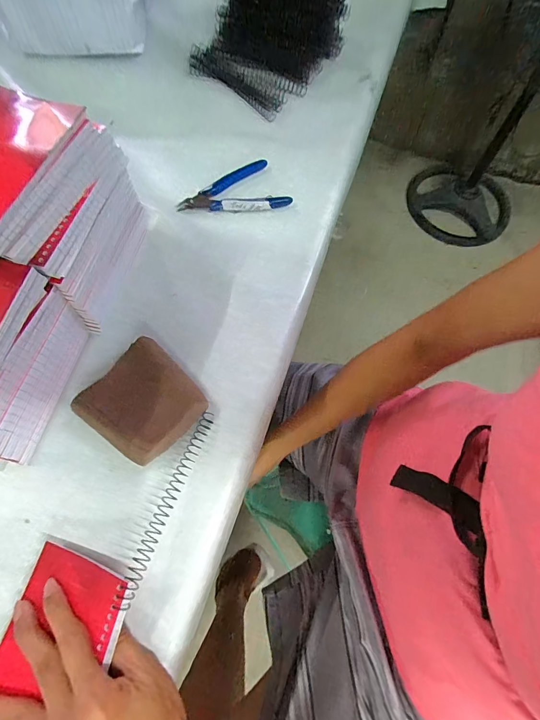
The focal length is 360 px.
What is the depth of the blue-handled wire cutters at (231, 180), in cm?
41.8
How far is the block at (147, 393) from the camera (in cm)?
32.0
